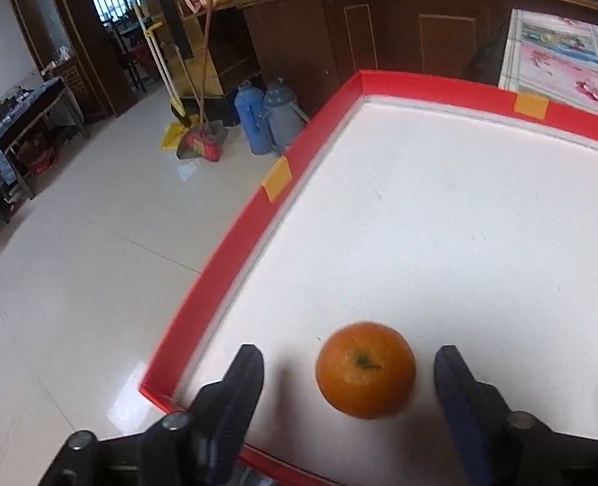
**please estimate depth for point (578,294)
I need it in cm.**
13 cm

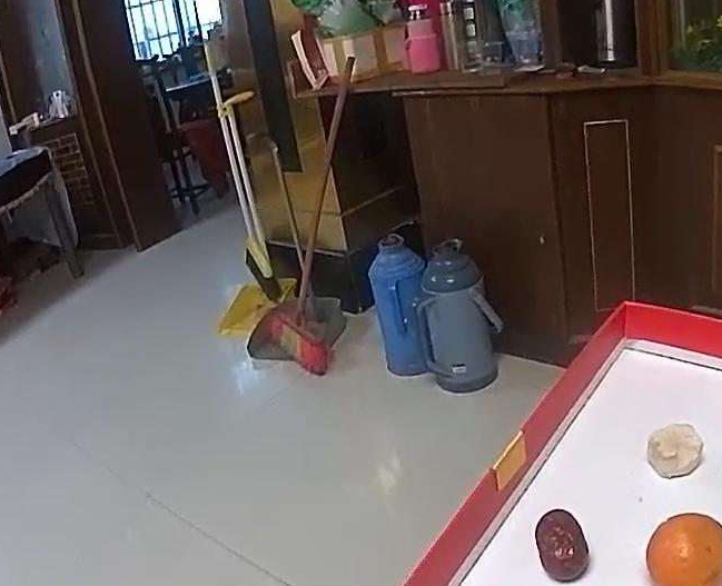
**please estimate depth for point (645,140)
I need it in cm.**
143 cm

